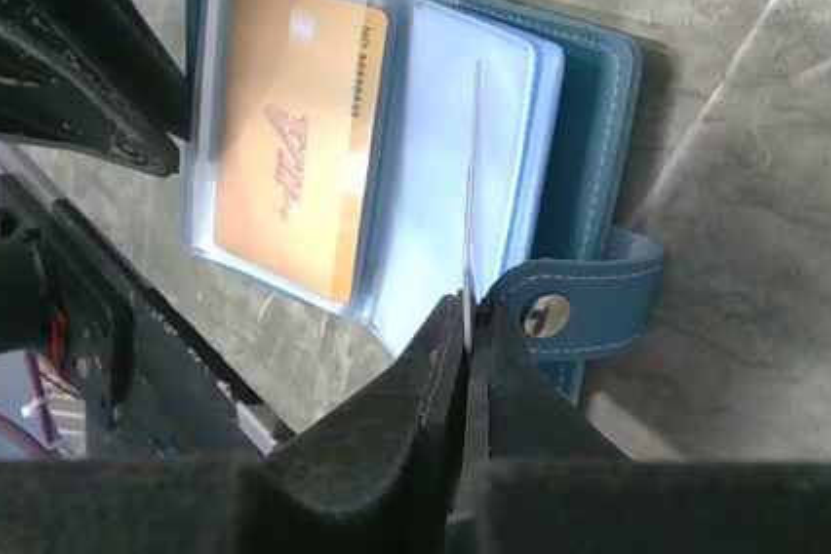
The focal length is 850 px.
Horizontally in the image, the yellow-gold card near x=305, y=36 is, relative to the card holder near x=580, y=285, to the left.
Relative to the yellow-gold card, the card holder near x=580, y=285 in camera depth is closer.
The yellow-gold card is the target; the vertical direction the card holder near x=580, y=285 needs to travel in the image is up.
